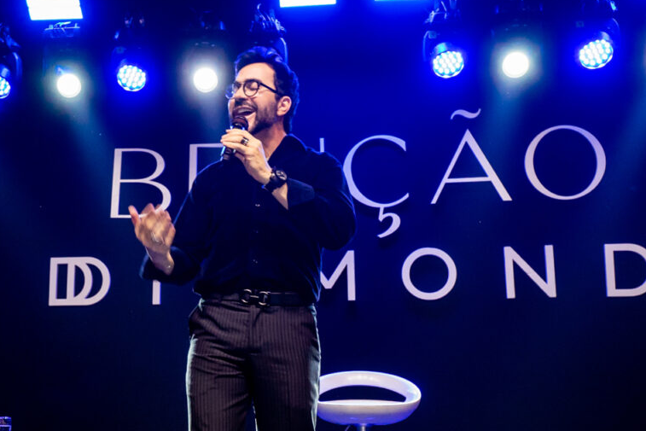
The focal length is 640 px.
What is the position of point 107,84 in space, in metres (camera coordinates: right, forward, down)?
(-1.59, 4.77, -0.97)

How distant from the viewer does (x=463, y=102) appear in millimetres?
4573

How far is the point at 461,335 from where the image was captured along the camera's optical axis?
4340 millimetres

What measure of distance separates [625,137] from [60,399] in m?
4.29

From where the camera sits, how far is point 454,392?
14.1 feet

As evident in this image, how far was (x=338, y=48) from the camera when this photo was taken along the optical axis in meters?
4.71

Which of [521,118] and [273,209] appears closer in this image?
[273,209]

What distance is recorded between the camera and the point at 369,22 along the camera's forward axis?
4701mm

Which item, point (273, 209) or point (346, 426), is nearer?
point (273, 209)

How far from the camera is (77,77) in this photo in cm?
453

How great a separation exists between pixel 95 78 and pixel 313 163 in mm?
2936

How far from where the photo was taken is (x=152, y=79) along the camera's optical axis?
4.75 m

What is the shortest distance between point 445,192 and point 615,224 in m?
1.16

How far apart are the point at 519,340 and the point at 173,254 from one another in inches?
109

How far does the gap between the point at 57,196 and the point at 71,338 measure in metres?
1.01

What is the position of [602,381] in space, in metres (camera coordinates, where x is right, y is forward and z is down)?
(1.84, 4.23, 1.09)

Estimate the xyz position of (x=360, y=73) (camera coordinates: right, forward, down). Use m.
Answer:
(0.27, 4.67, -1.03)

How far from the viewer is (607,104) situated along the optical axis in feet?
14.8

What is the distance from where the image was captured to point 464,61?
4272 millimetres

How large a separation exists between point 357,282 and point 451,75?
1539 millimetres
